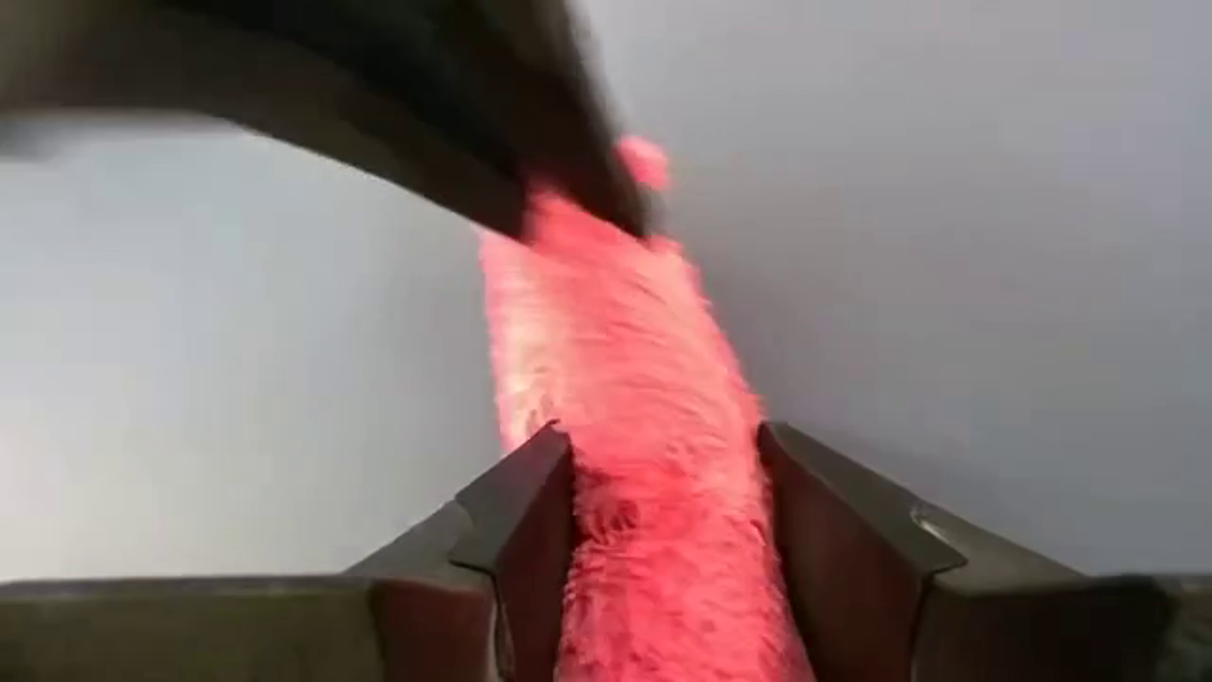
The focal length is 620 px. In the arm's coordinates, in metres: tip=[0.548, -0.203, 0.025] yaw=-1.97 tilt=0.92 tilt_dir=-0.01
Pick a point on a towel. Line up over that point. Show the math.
Towel: at (616, 341)
Going straight down, the gripper lands at: (668, 452)
Gap right in the picture ≈ 0.000 m
Gap up in the picture ≈ 0.014 m
Picture right, in the arm's axes = (cos(yaw), sin(yaw)) = (cos(-1.97), sin(-1.97)) = (-0.389, -0.921)
Picture up, in the arm's axes = (-sin(yaw), cos(yaw)) = (0.921, -0.389)
Move = gap right · picture right + gap up · picture up = 0.000 · (-0.389, -0.921) + 0.014 · (0.921, -0.389) = (0.013, -0.005) m
Goal = tip + move = (0.548, -0.203) + (0.013, -0.005) = (0.561, -0.208) m
Distance to move = √(0.013² + (-0.005)²) = 0.014 m
Lined up before moving (within 0.02 m)? 0.014 < 0.02, so yes
